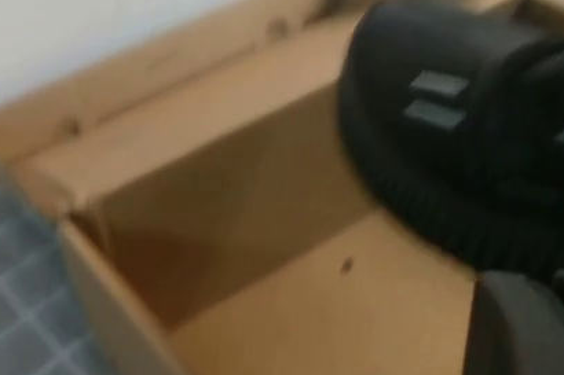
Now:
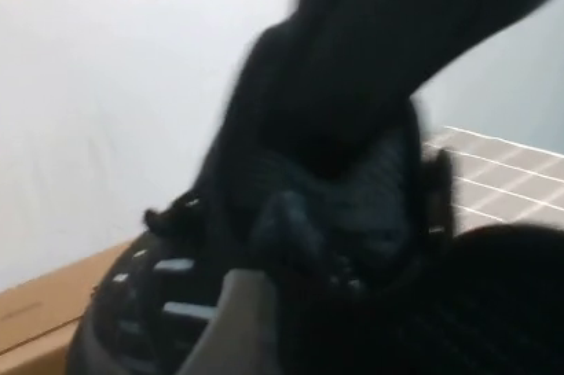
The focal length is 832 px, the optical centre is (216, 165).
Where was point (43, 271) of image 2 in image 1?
[175, 17]
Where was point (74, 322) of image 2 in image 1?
[216, 68]
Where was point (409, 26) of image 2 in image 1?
moved
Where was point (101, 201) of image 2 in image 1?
out of view
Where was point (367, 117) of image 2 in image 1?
moved
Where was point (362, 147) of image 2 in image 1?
moved
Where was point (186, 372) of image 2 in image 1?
on the gripper
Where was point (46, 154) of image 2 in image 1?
out of view
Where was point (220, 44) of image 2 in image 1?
out of view
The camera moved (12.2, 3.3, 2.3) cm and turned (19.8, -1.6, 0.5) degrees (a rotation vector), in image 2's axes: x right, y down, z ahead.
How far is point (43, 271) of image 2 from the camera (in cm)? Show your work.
Match in image 1: (175, 17)
Lens distortion: small
Without the rotation = (175, 17) rotated by (-19.8, 1.6, -0.5) degrees = (199, 308)
Disparity in x = 199 − 43 = 156 px
Pixels from centre = 199 − 216 = -17 px
Depth = (focal length × move right − pixels from centre × move ahead) / disparity = (832 × 12.2 − (-17) × 2.3) / 156 = (10150.4 − (-39.1)) / 156 = 10189.5 / 156 = 65.3 cm
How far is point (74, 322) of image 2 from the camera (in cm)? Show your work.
Match in image 1: (216, 68)
Lens distortion: small
Without the rotation = (216, 68) rotated by (-19.8, 1.6, -0.5) degrees = (240, 359)
Disparity in x = 240 − 74 = 166 px
Pixels from centre = 240 − 216 = 24 px
Depth = (focal length × move right − pixels from centre × move ahead) / disparity = (832 × 12.2 − 24 × 2.3) / 166 = (10150.4 − 55.2) / 166 = 10095.2 / 166 = 60.8 cm
